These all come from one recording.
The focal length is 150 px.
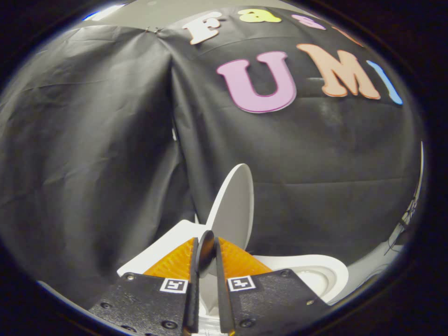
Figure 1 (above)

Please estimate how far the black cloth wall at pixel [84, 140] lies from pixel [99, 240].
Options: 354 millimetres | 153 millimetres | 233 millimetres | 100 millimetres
354 millimetres
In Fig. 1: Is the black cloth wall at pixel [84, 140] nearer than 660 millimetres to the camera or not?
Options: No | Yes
Yes
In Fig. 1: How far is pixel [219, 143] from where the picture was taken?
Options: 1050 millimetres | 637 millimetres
637 millimetres
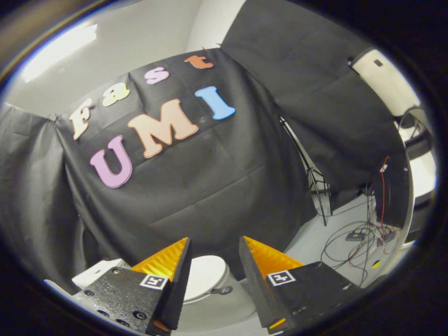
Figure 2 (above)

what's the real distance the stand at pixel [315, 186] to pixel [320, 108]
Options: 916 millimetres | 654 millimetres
654 millimetres
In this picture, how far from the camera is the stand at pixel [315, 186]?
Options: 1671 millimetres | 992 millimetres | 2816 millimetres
992 millimetres
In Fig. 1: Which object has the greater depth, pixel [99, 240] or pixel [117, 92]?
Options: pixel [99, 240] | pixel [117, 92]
pixel [117, 92]
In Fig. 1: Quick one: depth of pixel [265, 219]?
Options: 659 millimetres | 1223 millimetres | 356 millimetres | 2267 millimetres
659 millimetres
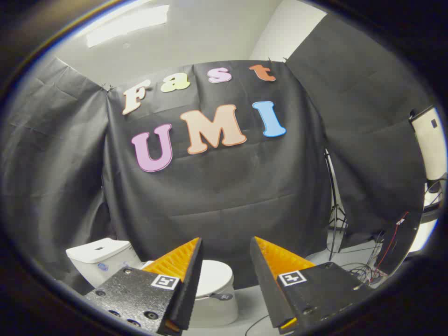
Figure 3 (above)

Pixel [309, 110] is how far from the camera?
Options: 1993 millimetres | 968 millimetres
968 millimetres
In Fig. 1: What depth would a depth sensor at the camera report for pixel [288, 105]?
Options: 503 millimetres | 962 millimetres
503 millimetres
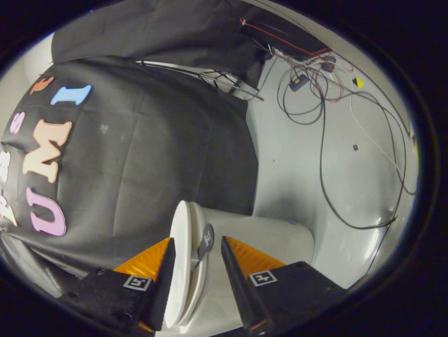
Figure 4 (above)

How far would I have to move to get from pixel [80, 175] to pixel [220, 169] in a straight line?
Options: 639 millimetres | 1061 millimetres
639 millimetres
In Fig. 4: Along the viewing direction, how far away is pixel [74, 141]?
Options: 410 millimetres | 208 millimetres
410 millimetres
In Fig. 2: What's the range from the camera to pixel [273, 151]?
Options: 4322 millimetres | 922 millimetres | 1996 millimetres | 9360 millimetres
922 millimetres
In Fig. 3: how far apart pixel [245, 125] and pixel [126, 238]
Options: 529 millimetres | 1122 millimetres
1122 millimetres
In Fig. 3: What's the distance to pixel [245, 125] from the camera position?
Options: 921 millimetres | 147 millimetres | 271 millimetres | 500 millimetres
921 millimetres
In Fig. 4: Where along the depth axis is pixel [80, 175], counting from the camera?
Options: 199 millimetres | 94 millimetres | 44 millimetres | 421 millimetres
421 millimetres
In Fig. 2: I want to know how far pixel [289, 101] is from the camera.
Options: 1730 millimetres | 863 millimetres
863 millimetres
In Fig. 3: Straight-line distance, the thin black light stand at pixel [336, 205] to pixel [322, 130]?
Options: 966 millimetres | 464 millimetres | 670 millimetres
670 millimetres
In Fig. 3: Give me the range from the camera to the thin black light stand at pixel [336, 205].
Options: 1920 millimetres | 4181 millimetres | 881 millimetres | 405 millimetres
881 millimetres
